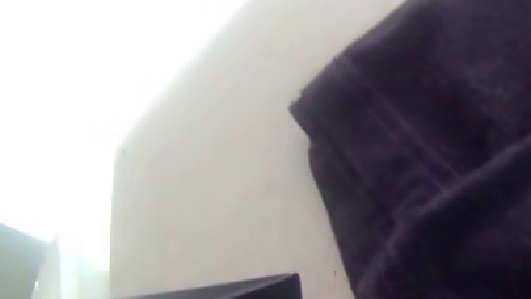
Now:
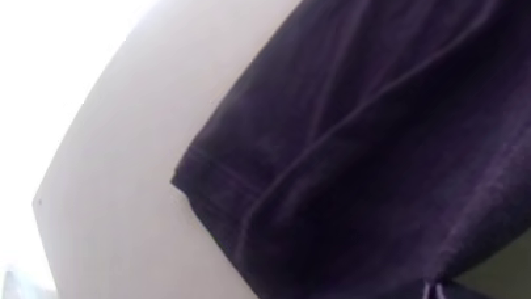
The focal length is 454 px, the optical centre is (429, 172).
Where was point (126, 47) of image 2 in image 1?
out of view
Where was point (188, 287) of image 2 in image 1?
out of view
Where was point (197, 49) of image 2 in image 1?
out of view
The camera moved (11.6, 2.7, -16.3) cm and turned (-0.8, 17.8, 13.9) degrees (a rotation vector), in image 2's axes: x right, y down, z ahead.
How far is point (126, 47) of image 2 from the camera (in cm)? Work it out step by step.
Same point in image 1: out of view, so can't triangulate
Estimated depth ≈ 40.9 cm
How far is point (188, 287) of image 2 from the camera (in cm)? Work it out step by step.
Same point in image 1: out of view, so can't triangulate
Estimated depth ≈ 29.6 cm
